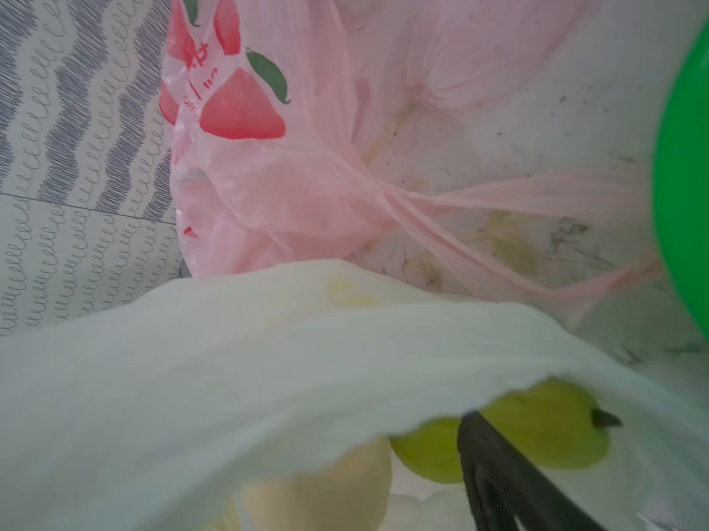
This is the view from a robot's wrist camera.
Seen from the wrist camera, the pink bag at (278, 192) is offset from the fingertips by 0.033 meters to the left.
Depth-wise, along the approach, the pink bag at (278, 192) lies in front of the fingers by 0.117 meters.
Pointing the TCP at the pink bag at (278, 192) means moving it in the image up.
